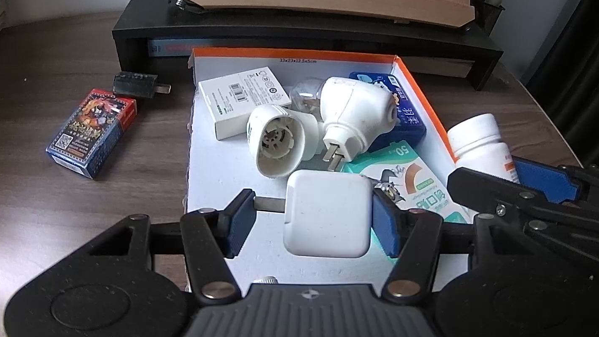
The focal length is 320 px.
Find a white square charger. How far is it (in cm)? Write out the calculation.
Location: (327, 218)
Edges: (284, 211), (371, 217)
Span in the image = √((371 - 284)² + (217 - 211)²) = 87 px
Physical span ≈ 3.9 cm
Depth = focal length · physical span / span in the image = 320 · 3.9 / 87 = 14.3 cm
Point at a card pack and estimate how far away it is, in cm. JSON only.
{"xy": [91, 131], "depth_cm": 23.9}
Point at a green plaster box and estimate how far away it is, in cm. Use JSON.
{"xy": [415, 186], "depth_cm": 24.6}
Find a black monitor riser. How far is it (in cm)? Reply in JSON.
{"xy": [145, 26], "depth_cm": 26.8}
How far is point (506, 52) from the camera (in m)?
0.72
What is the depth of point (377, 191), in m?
0.14
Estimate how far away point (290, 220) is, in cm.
13.5
